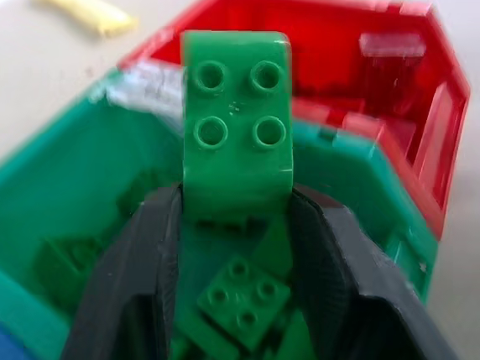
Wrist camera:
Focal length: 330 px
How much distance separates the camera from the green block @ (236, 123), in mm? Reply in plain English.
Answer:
The depth of the green block @ (236, 123) is 93 mm.
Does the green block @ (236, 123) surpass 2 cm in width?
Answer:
yes
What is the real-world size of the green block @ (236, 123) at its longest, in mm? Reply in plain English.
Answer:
The estimated length of the green block @ (236, 123) is 53 mm.
